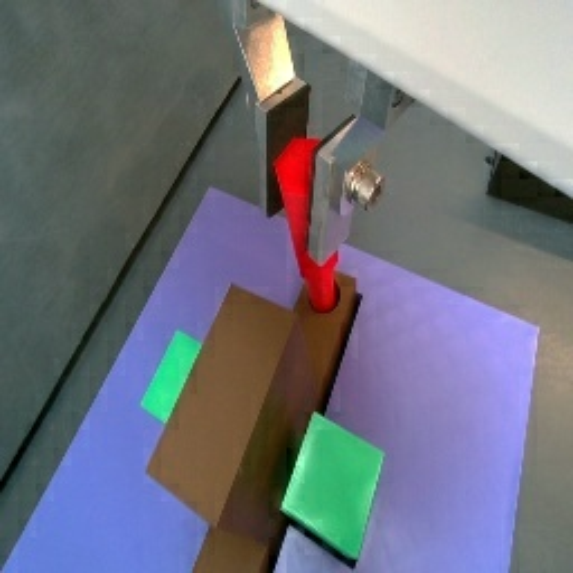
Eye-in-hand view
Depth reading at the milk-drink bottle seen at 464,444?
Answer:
I don't see any milk-drink bottle in this image.
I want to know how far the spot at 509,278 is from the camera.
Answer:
Roughly 0.270 metres.
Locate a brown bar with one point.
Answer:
233,404
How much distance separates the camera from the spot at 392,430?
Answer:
Roughly 0.188 metres.
